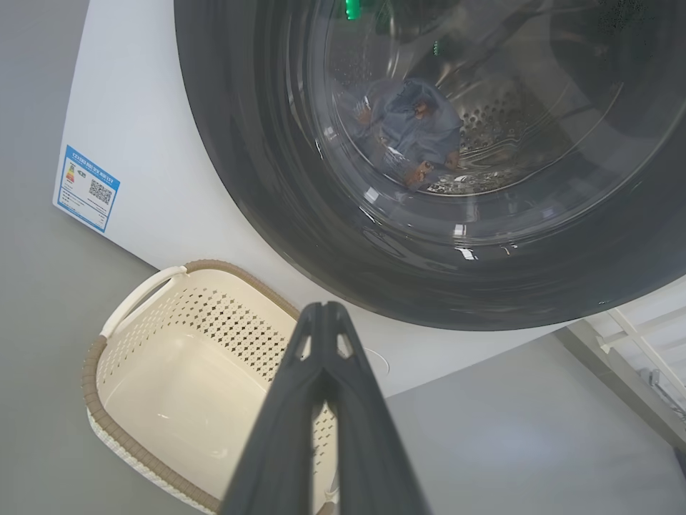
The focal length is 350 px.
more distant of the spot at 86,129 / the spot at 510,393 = spot at 510,393
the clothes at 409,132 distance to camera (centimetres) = 39
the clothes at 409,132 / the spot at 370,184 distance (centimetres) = 8
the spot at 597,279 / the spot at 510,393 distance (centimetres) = 74
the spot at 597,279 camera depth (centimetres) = 33
